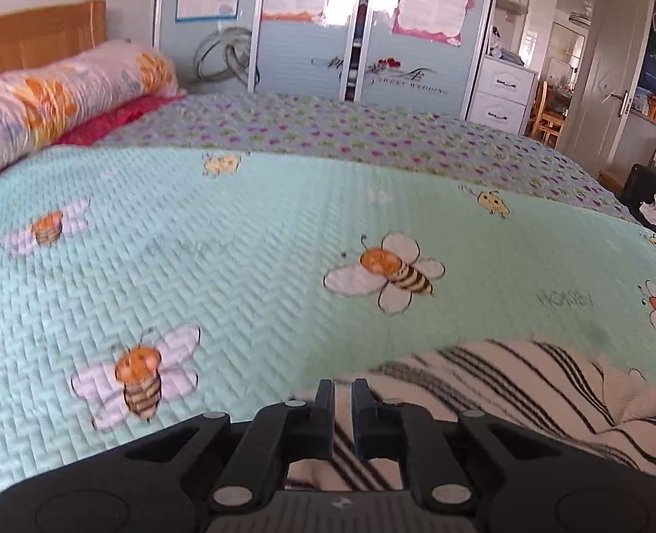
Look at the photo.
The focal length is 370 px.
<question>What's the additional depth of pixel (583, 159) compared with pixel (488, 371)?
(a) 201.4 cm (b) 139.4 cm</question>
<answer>(a)</answer>
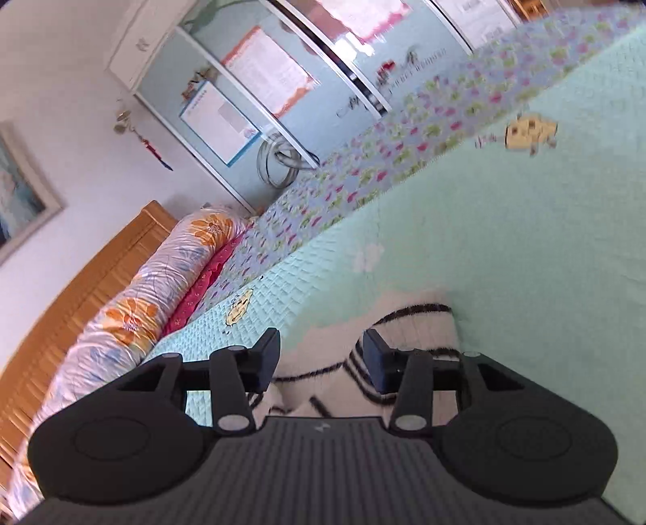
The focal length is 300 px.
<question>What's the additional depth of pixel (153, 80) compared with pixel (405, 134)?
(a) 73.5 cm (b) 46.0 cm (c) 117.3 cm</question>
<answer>(c)</answer>
